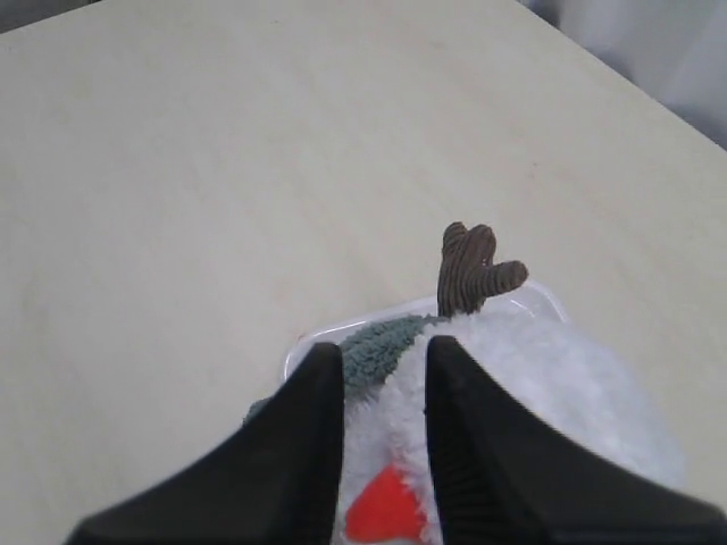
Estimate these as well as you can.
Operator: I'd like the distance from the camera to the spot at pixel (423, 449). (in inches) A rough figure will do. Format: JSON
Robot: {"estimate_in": 7}
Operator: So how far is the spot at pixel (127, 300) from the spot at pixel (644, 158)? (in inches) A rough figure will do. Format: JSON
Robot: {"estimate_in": 17}
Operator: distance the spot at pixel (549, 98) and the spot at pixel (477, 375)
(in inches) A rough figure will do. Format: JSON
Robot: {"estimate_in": 19}
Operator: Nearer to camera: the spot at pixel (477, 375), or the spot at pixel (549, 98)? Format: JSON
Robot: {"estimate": "spot at pixel (477, 375)"}
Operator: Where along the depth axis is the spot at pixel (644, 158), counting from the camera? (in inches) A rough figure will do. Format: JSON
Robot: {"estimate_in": 19}
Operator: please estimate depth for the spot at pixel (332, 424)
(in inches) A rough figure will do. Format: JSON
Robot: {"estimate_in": 4}
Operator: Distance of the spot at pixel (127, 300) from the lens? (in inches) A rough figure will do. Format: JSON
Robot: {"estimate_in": 15}
